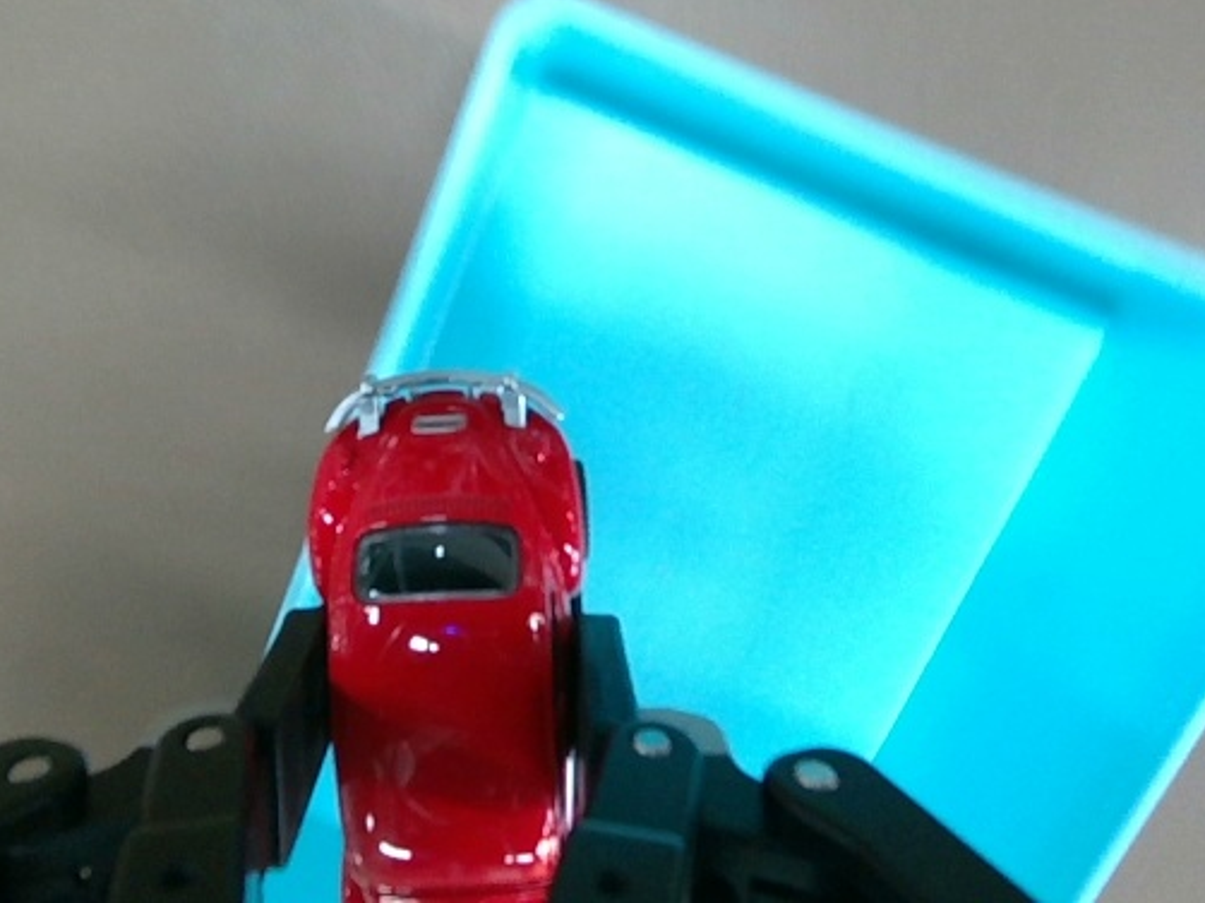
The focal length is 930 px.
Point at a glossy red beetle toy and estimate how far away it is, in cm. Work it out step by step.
Pixel: (447, 531)
Edge pixels: (330, 637), (572, 637)
Span in the image = 572 - 330 = 242 px
Actual span ~ 3.7 cm
Distance = focal length * actual span / span in the image = 930 * 3.7 / 242 = 14.2 cm
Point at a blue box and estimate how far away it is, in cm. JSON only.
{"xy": [927, 435], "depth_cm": 33.3}
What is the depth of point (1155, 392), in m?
0.286
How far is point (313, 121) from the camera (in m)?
0.312
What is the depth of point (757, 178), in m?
0.314
